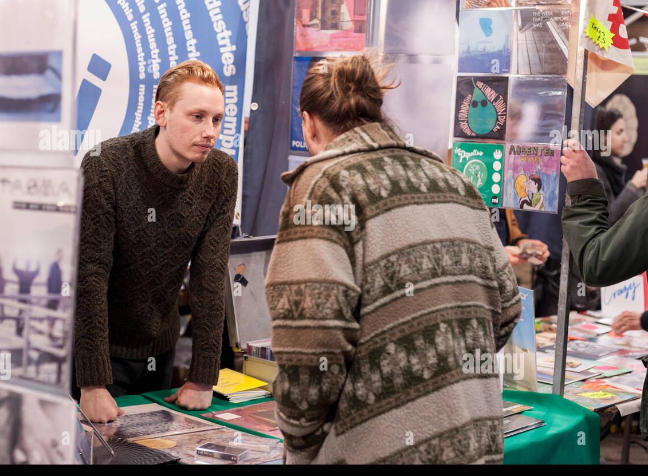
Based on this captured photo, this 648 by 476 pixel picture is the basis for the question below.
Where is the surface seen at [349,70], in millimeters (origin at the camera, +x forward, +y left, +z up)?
(1482, -51, 341)

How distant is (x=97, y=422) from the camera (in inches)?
82.1

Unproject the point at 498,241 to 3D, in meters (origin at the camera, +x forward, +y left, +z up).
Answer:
(1.59, -0.38, -0.01)

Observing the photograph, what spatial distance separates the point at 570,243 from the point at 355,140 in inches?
39.8

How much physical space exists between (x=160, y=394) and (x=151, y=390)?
0.48 feet

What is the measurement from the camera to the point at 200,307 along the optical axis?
2354 millimetres

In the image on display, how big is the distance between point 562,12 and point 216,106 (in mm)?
1232

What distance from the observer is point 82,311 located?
205 cm

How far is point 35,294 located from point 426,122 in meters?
2.34

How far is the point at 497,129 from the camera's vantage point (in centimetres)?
266

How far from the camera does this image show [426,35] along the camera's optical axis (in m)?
3.14

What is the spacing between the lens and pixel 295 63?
11.5ft

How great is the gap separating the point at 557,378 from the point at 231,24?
84.7 inches

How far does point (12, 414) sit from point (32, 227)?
29 centimetres

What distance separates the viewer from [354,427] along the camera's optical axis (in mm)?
1388

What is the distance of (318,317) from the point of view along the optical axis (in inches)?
51.7

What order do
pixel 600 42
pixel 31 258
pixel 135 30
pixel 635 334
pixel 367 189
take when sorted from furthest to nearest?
pixel 635 334, pixel 135 30, pixel 600 42, pixel 367 189, pixel 31 258

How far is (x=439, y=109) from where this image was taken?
123 inches

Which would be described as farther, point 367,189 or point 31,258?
point 367,189

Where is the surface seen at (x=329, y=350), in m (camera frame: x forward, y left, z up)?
(1.32, -0.01, -0.21)

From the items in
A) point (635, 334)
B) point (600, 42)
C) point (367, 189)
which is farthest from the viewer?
point (635, 334)

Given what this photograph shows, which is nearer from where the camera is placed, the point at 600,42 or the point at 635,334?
the point at 600,42

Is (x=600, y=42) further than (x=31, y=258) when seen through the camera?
Yes
